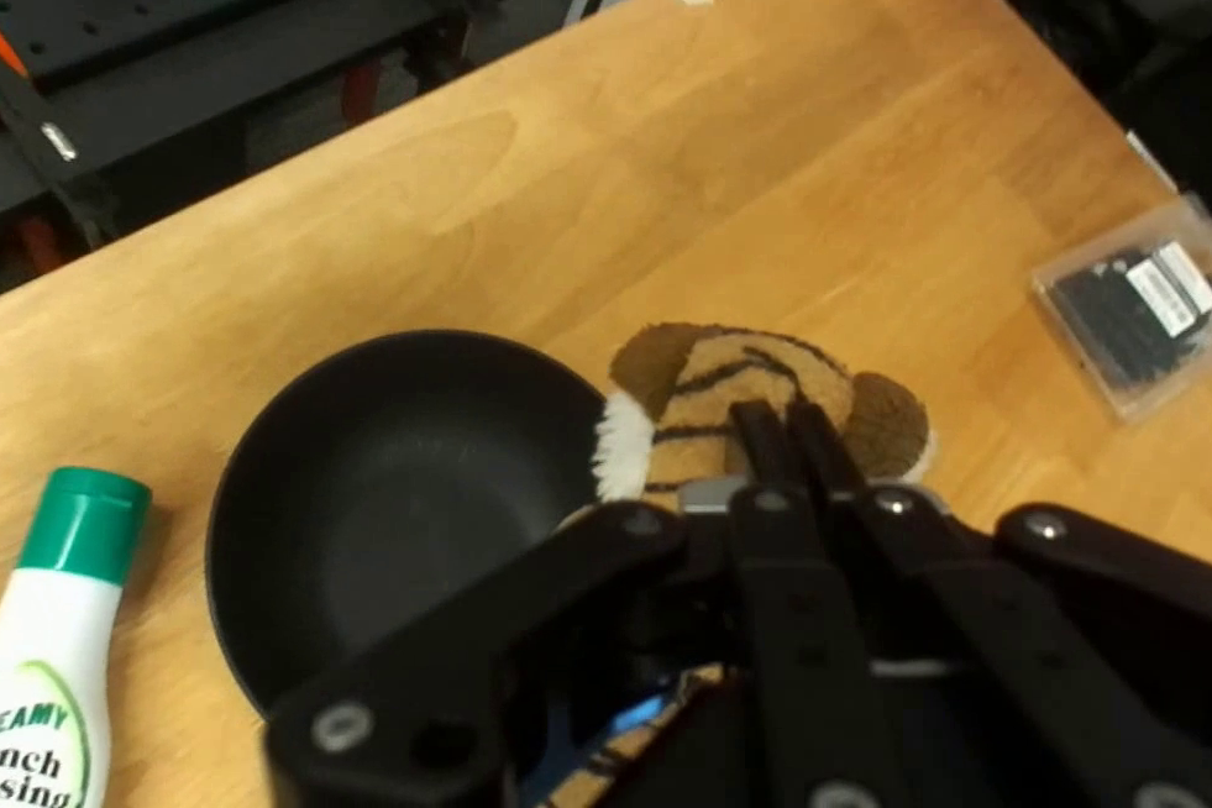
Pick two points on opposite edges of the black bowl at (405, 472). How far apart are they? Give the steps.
Real span ≈ 15.7 cm
Opposite edges: (208, 592), (564, 367)
Apparent span = √((564 − 208)² + (592 − 367)²) = 421 px
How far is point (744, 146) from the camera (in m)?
0.548
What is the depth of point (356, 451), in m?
0.378
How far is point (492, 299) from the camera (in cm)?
44.9
